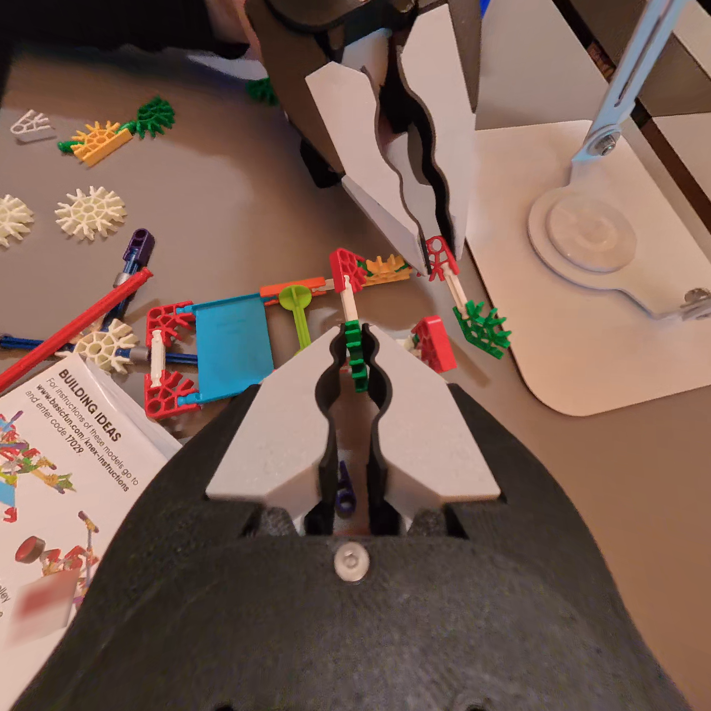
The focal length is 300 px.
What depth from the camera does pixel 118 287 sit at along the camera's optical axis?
16.3 centimetres

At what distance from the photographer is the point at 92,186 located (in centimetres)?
20.0

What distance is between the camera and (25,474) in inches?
4.56

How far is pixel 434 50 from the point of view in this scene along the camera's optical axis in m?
0.13

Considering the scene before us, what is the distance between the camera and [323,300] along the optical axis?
0.610ft

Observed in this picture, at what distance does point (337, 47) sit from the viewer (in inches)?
4.93

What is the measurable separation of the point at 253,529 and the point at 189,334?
0.467 ft

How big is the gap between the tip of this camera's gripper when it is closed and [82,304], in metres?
0.16

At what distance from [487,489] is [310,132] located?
154 mm

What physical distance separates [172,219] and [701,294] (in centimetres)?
33.0

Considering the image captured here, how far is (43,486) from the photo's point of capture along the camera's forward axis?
0.12 metres

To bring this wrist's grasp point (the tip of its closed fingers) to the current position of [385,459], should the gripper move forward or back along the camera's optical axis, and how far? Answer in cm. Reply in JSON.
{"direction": "back", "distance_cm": 8.1}

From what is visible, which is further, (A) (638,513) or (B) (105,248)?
(B) (105,248)

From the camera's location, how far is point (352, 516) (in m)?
0.15

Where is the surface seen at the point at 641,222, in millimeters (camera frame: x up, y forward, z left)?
(98, 219, -210)

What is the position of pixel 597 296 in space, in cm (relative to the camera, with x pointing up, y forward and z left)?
(3.9, 19.7, -16.0)

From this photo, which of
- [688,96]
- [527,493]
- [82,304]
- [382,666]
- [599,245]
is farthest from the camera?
[688,96]

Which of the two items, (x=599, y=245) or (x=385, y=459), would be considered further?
(x=599, y=245)

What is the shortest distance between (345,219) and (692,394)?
24.4cm

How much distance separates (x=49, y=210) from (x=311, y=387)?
0.23 meters

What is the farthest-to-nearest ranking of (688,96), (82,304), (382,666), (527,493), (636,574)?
(688,96), (82,304), (636,574), (527,493), (382,666)

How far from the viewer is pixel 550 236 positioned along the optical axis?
0.20 m

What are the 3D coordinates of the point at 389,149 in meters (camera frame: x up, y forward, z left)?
(0.160, 0.232, -0.027)

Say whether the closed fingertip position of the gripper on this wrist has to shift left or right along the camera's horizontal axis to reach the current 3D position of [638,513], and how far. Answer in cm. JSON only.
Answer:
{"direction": "right", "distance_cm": 15.0}

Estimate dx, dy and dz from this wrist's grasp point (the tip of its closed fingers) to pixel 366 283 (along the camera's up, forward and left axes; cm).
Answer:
(2.9, 2.7, -0.6)

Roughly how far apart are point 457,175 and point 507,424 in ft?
0.44

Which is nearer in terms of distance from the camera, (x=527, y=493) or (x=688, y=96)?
(x=527, y=493)
